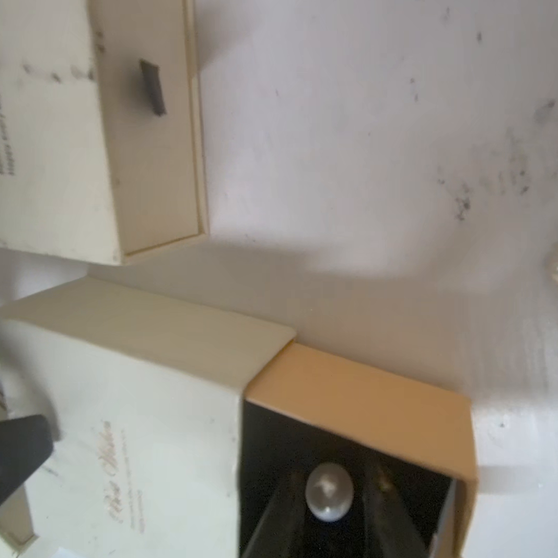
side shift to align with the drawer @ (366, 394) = 0.012 meters to the right
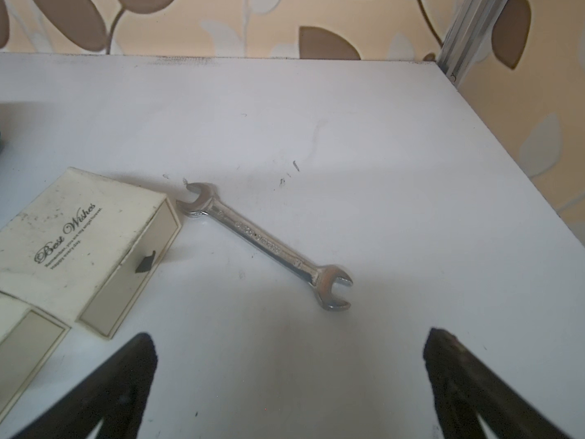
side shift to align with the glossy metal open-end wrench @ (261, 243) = 0.017 meters to the left
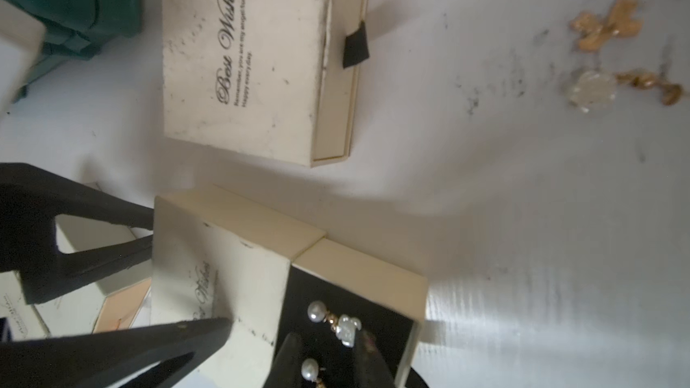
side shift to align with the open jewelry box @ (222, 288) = 0.045 meters to the left
